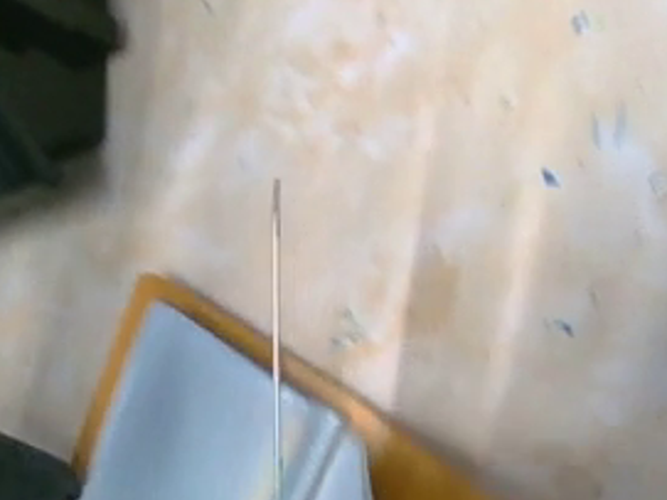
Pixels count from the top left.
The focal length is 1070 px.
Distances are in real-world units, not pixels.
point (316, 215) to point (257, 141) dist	3.3 centimeters
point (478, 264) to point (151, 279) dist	10.5 centimeters
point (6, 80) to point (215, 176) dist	6.7 centimeters
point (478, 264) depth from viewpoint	24.6 centimeters
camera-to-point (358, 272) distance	26.7 centimeters
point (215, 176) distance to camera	30.6 centimeters
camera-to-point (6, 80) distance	31.2 centimeters
